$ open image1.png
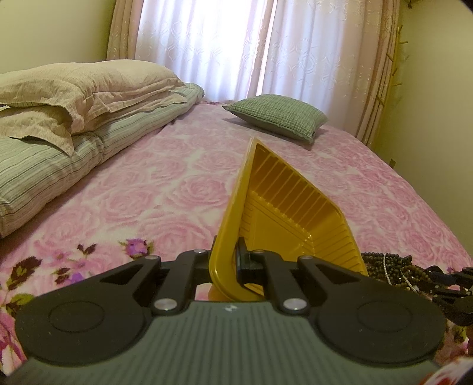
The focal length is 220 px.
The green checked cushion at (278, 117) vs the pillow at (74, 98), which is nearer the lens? The pillow is in front.
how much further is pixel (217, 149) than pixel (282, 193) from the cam It's 12.7 in deeper.
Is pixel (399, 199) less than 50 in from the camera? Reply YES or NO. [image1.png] YES
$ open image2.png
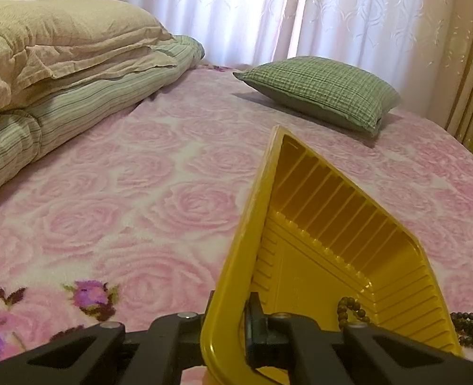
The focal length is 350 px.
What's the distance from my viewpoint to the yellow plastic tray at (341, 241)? 14.3 in, roughly.
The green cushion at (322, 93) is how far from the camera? The depth is 36.4 in.
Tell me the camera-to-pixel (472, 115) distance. That's 72.7 in.
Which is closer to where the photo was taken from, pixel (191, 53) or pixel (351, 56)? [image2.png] Pixel (191, 53) is in front.
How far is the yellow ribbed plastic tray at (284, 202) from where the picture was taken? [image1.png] It's about 14.4 in away.
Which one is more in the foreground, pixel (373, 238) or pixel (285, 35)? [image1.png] Pixel (373, 238) is closer to the camera.
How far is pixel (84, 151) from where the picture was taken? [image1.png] Roughly 14.6 in.
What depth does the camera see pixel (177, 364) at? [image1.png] The depth is 1.4 in.
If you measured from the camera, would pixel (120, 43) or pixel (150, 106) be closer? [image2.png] Pixel (120, 43), I think.
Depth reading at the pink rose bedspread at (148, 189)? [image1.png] Around 16.4 in.
